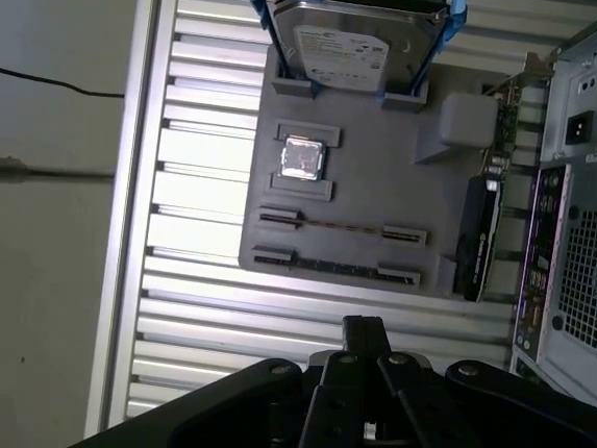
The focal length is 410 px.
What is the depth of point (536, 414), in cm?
8.7
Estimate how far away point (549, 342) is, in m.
0.307
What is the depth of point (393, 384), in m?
0.098
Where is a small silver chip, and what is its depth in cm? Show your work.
Pixel: (302, 160)
Edge pixels: (281, 155), (322, 162)
Size in the image = √((322 - 281)² + (162 - 155)²) = 42 px
Physical size ≈ 3.6 cm
Distance from the camera = focal length · physical size / size in the image = 410 · 3.6 / 42 = 35.1 cm
